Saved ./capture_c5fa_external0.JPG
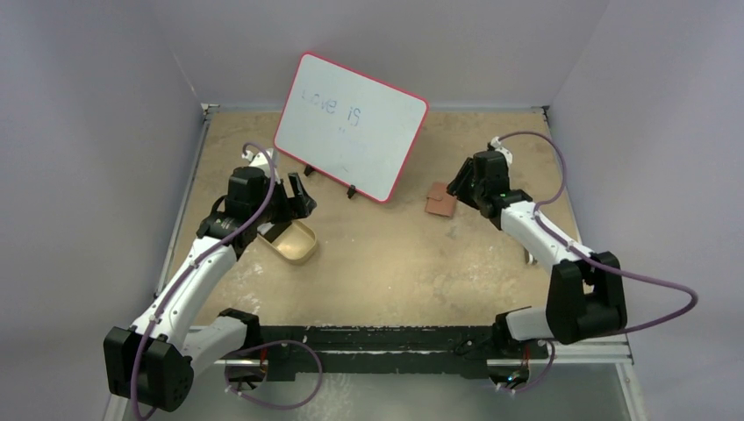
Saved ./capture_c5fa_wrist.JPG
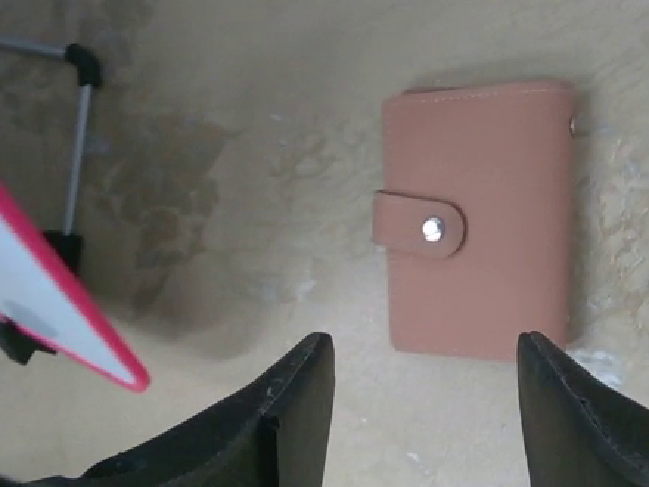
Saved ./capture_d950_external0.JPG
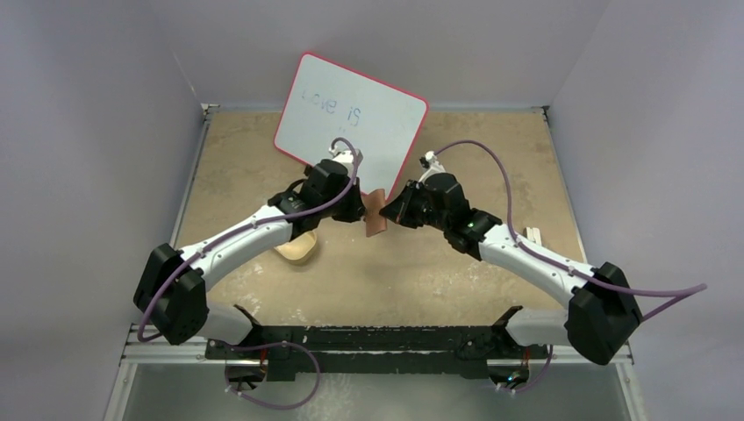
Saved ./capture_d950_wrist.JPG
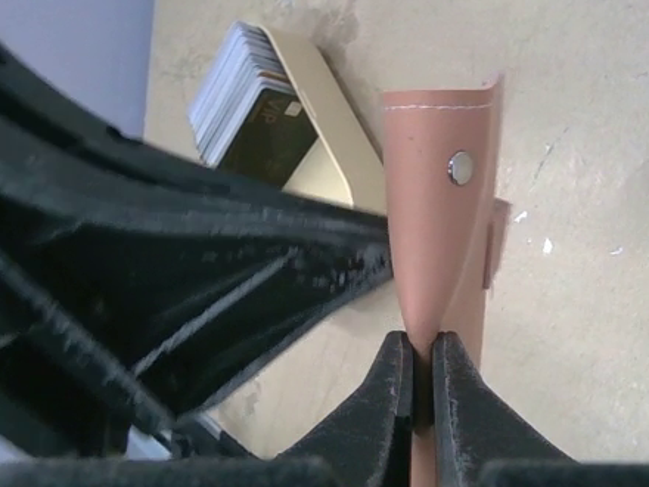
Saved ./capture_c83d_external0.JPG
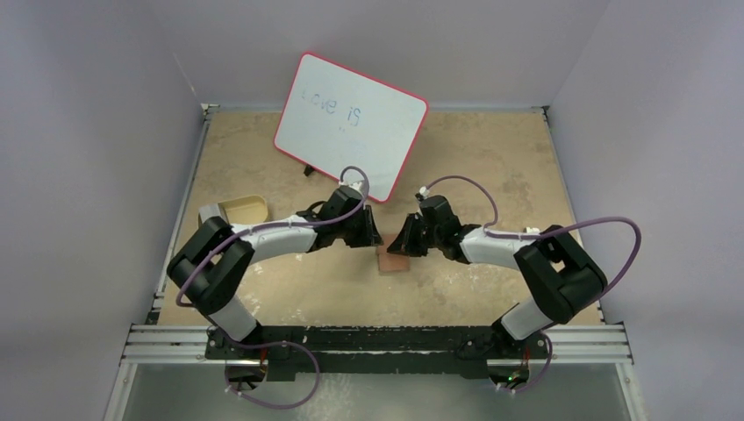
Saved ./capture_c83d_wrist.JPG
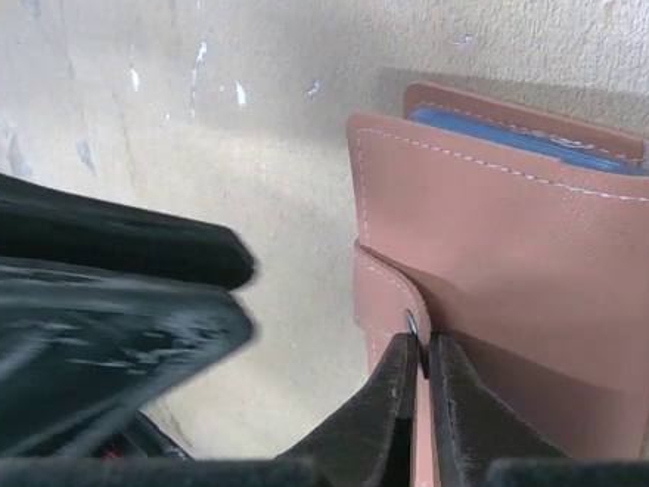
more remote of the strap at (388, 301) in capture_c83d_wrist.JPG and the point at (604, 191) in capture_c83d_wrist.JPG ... The strap at (388, 301) in capture_c83d_wrist.JPG
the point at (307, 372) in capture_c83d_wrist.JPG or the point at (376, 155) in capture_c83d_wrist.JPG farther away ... The point at (307, 372) in capture_c83d_wrist.JPG
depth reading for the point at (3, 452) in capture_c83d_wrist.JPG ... 13.4 centimeters
